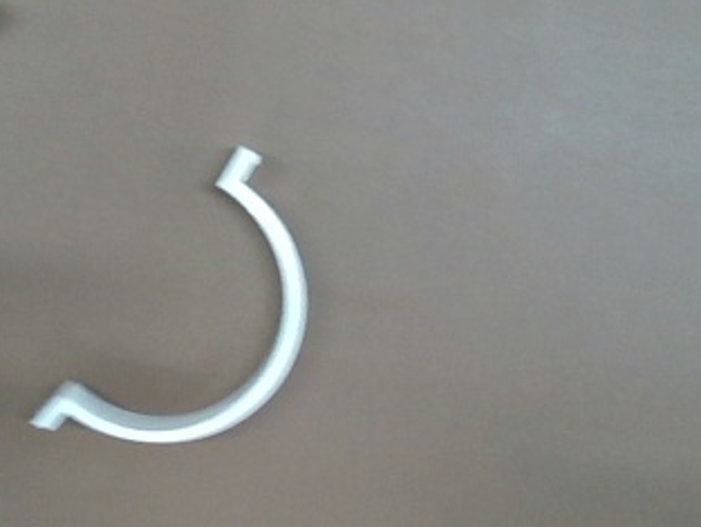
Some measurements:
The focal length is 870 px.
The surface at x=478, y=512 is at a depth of 526 mm.
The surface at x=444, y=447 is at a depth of 519 mm.
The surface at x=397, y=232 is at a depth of 499 mm.
